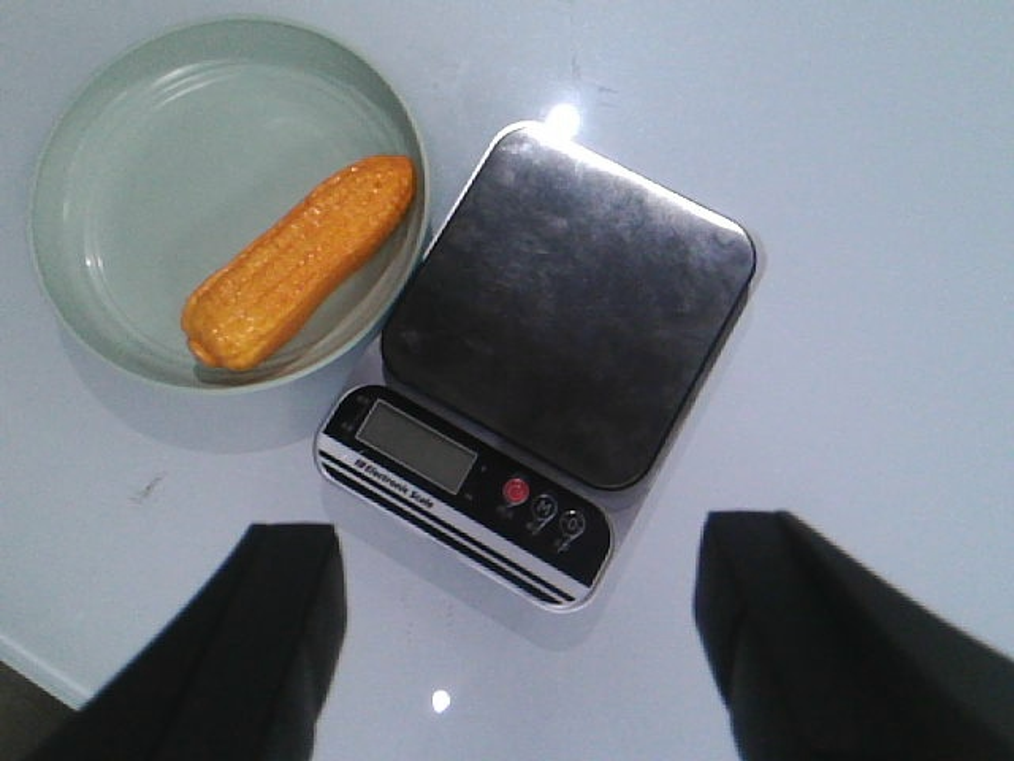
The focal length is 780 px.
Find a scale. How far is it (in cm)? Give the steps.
Position in the image: (518, 397)
Opposite edges: (438, 541), (650, 180)
Size in the image = √((650 − 438)² + (541 − 180)²) = 419 px
Actual size ≈ 19.5 cm
Depth = focal length × actual size / size in the image = 780 × 19.5 / 419 = 36.3 cm
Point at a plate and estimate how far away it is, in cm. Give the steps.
Position in the image: (213, 126)
Opposite edges: (35, 184), (425, 223)
Size in the image = √((425 − 35)² + (223 − 184)²) = 392 px
Actual size ≈ 19.7 cm
Depth = focal length × actual size / size in the image = 780 × 19.7 / 392 = 39.2 cm
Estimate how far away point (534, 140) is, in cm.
37.7
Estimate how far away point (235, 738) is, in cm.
7.3
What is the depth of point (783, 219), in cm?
40.5
